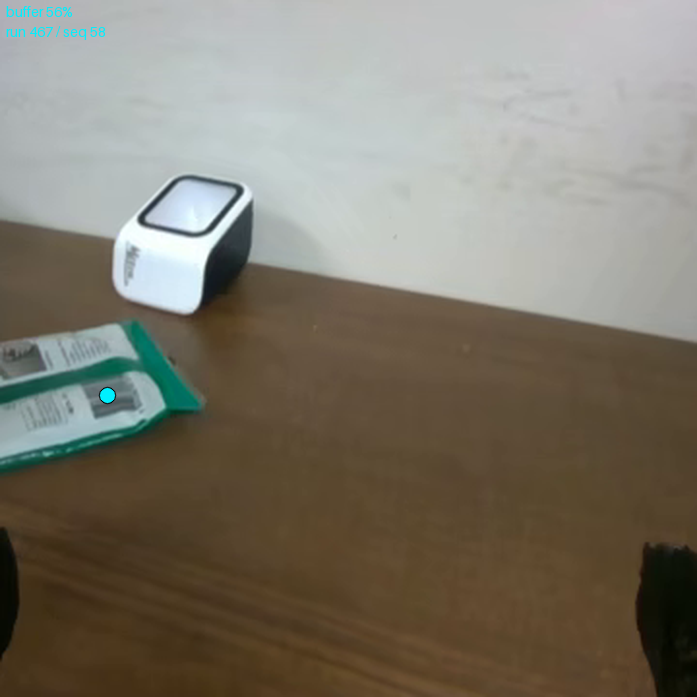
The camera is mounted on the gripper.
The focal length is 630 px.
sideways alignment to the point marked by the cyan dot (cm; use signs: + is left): 13.1
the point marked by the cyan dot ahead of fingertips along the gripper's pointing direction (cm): 27.6
